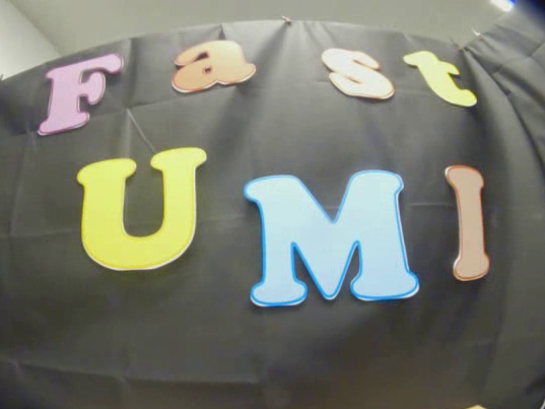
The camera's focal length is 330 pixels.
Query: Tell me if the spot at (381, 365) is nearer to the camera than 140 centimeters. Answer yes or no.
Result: Yes.
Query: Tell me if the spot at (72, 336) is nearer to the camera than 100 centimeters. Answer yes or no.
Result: Yes.
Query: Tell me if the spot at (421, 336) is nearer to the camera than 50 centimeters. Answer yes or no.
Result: No.
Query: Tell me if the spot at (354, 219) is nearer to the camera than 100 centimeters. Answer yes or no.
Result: Yes.
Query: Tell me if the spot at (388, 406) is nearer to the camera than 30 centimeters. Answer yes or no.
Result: No.
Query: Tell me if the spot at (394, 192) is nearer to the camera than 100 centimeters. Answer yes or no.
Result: Yes.
